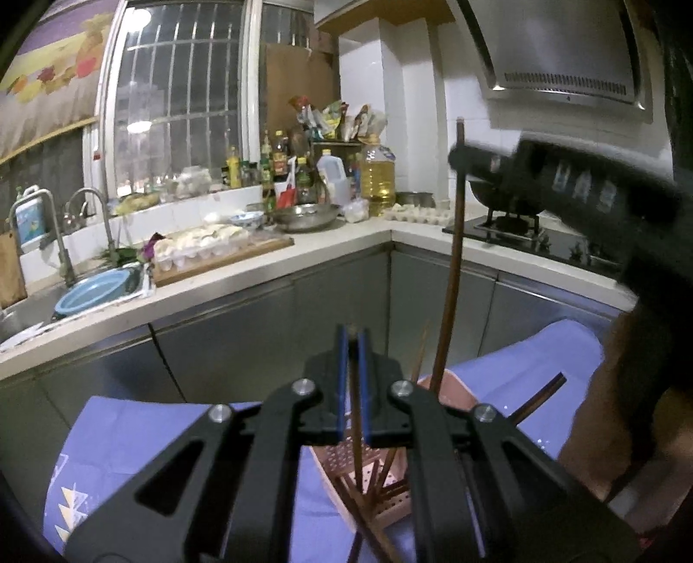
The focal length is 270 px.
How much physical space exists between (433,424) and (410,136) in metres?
1.331

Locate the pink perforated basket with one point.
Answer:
(381, 485)

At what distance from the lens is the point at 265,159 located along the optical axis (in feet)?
3.587

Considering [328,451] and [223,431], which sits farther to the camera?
[328,451]

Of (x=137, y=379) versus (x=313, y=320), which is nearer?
(x=137, y=379)

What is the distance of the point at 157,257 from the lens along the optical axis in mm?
533

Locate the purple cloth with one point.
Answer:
(143,438)

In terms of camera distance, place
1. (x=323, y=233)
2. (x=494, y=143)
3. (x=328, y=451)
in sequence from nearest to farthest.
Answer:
(x=328, y=451) → (x=323, y=233) → (x=494, y=143)

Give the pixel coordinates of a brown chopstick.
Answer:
[356,438]

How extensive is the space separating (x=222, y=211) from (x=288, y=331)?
23.52 inches

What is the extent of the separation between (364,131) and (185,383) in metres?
1.184

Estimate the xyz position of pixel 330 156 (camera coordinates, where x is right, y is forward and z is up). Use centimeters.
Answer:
(-8.6, 103.7, 48.8)

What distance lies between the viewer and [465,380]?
393 mm

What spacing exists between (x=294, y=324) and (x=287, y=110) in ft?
3.341

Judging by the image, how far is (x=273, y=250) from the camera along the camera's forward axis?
68.9 centimetres

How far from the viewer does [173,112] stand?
867 mm

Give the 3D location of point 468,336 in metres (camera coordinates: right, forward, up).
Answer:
(0.365, 0.758, -0.193)

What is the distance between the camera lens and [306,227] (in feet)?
2.800

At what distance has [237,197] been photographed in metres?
0.998

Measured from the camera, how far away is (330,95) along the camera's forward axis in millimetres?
1226
